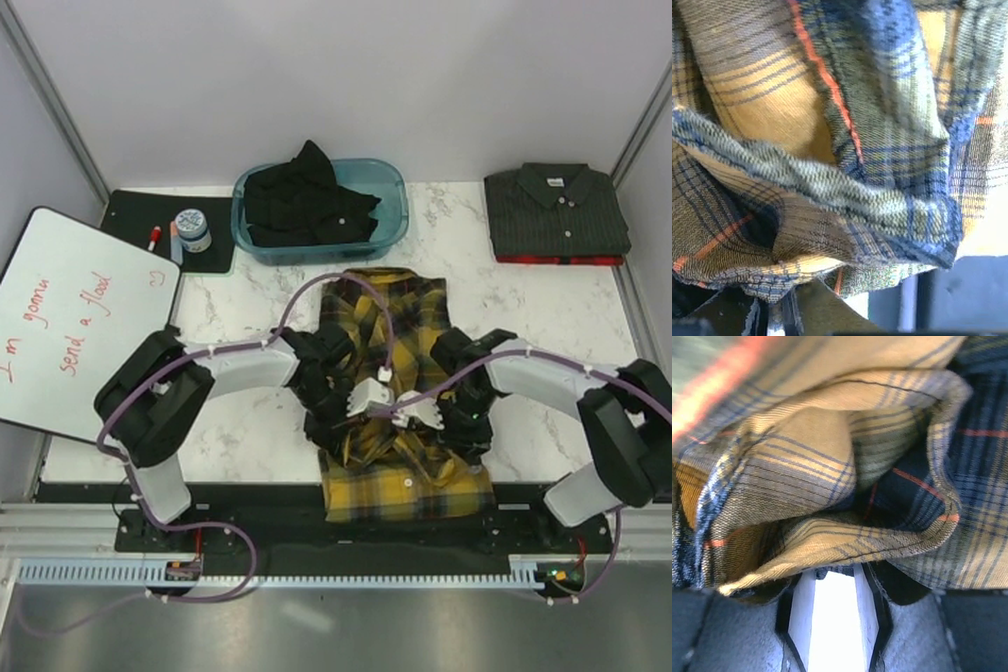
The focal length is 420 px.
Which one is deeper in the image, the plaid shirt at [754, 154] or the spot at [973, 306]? spot at [973, 306]
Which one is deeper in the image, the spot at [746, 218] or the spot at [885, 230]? spot at [746, 218]
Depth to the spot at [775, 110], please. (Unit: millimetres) 92
